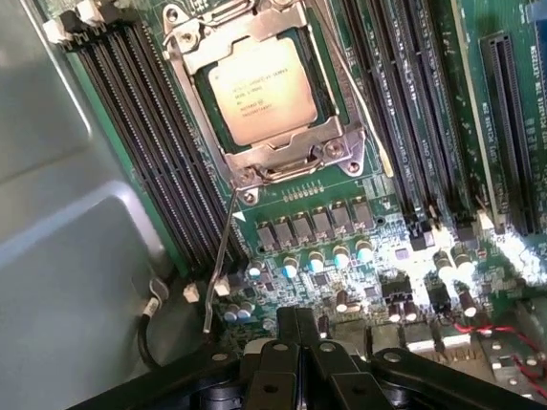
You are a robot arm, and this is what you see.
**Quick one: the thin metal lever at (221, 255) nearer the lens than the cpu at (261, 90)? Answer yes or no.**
no

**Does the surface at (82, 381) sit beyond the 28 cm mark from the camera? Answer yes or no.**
no

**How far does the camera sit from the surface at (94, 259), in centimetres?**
18.0 cm

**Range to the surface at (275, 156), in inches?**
7.2 in

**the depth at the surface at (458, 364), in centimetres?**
19.9 cm

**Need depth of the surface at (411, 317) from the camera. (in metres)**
0.203 m

